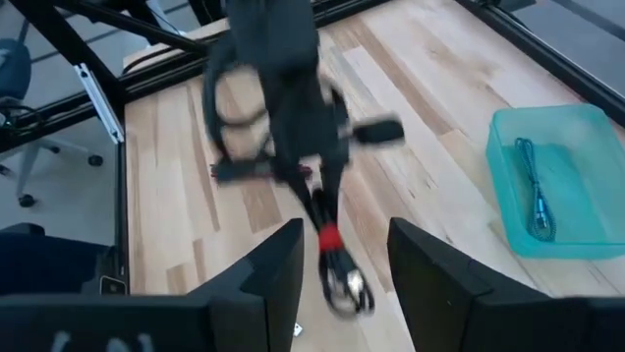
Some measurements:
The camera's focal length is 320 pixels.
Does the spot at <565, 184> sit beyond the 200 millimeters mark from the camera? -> yes
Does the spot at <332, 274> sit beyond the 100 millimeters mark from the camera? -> yes
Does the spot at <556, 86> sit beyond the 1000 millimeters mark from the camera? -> no
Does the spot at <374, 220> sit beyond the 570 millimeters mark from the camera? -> no
